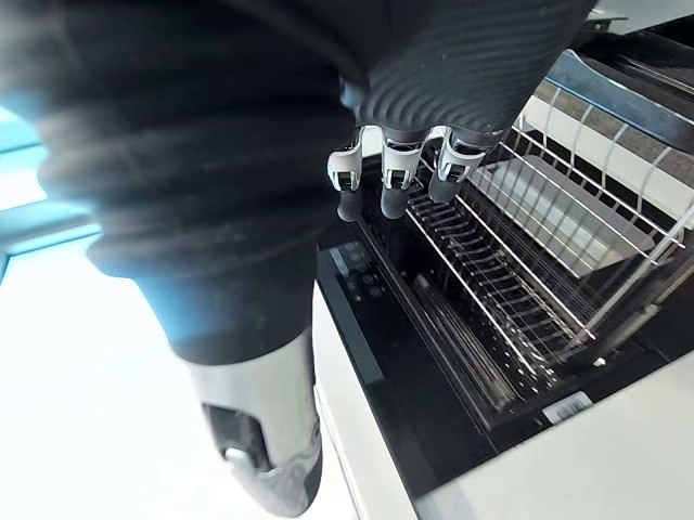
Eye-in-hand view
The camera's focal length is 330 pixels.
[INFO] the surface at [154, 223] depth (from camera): 2.2 inches
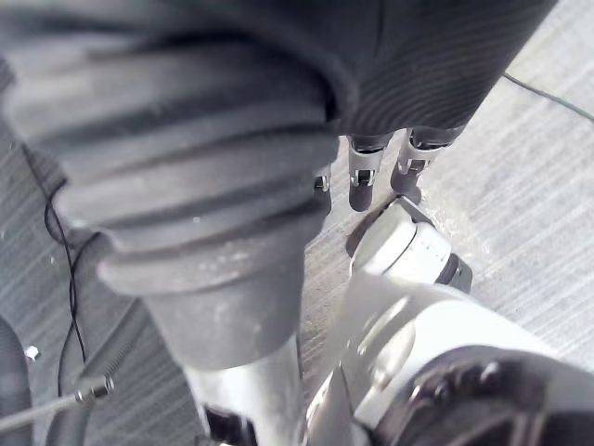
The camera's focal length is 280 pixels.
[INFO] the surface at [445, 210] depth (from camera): 20.8 inches
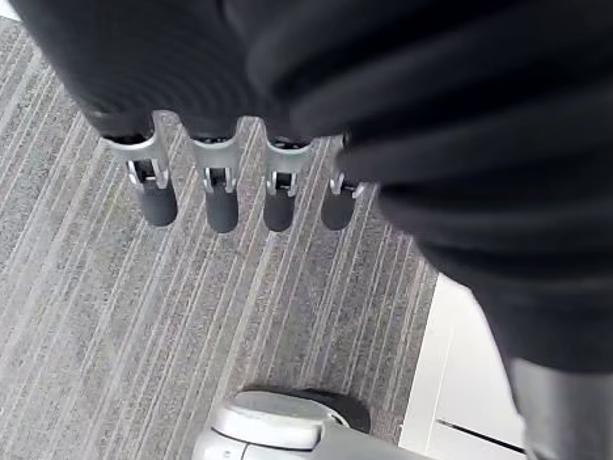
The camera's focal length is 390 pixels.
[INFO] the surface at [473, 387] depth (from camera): 17.2 inches
